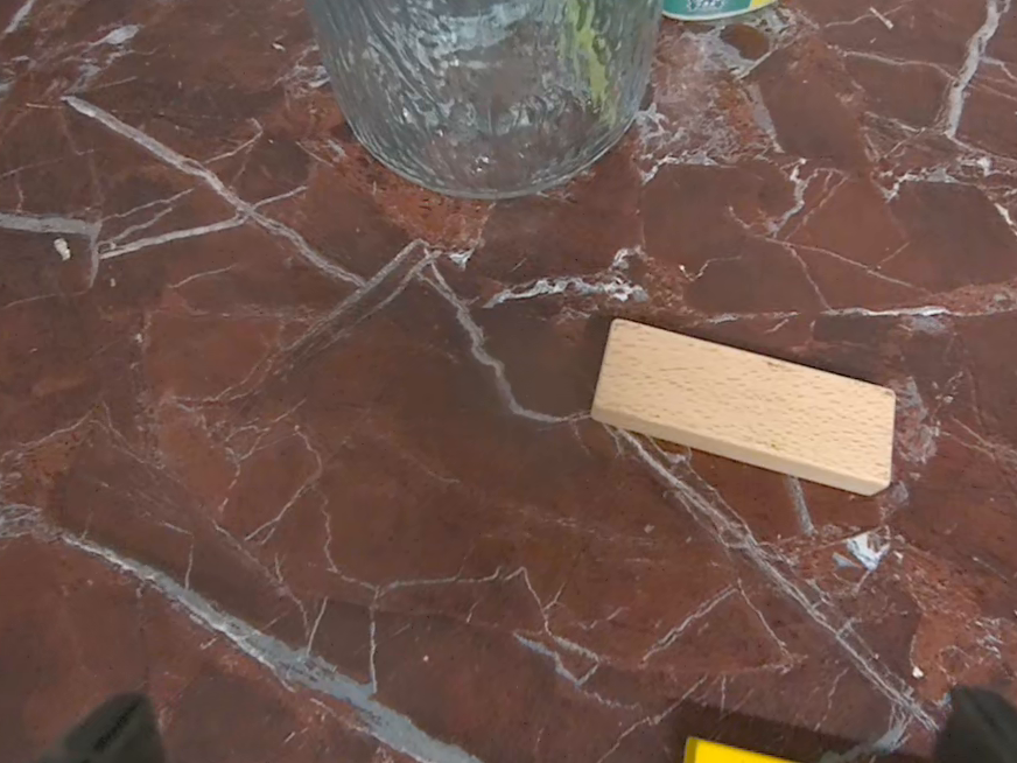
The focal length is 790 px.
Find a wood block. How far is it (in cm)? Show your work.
Position in the image: (799, 420)
Opposite edges: (602, 368), (892, 445)
Span in pixels = √((892 - 602)² + (445 - 368)²) = 300 px
True span ≈ 8.9 cm
Distance = focal length × true span / span in pixels = 790 × 8.9 / 300 = 23.4 cm
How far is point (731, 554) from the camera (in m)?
0.24
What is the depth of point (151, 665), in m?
0.22
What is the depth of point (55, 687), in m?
0.22
